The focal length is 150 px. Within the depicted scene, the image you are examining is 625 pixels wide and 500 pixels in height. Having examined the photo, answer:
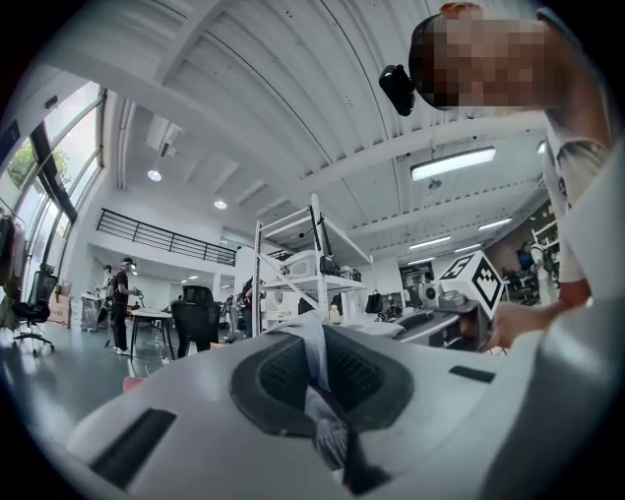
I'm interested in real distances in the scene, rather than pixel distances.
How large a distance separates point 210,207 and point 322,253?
7.657 metres

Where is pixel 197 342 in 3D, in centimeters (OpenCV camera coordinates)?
(-104.1, 83.5, 101.3)

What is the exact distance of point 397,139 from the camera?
1.311 m

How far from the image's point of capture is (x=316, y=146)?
58.96 inches

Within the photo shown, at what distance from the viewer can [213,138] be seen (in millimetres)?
1002

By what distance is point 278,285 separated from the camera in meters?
1.110

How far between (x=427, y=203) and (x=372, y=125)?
2161mm

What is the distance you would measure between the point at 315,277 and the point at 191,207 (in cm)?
743.3

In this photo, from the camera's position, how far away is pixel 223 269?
645.0cm

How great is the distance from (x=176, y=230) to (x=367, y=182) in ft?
23.149

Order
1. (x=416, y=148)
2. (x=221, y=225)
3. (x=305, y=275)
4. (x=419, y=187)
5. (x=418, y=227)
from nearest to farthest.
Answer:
(x=305, y=275)
(x=416, y=148)
(x=419, y=187)
(x=418, y=227)
(x=221, y=225)

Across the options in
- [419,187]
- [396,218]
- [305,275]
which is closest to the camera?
[305,275]

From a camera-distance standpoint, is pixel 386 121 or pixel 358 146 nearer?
pixel 386 121

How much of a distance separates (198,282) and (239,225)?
365.0 centimetres

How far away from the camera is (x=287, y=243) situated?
4.751ft

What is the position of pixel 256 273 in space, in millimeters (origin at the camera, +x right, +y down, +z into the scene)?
(-443, 183, 1123)

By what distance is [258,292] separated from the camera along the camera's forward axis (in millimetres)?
1091

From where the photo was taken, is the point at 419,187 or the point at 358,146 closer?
the point at 358,146

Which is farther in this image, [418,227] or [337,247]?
[418,227]

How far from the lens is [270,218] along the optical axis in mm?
8412

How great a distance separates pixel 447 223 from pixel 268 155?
466.9 centimetres

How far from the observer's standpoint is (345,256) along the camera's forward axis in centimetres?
186.8

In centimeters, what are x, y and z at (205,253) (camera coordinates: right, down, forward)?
(-480.6, 15.6, 580.8)
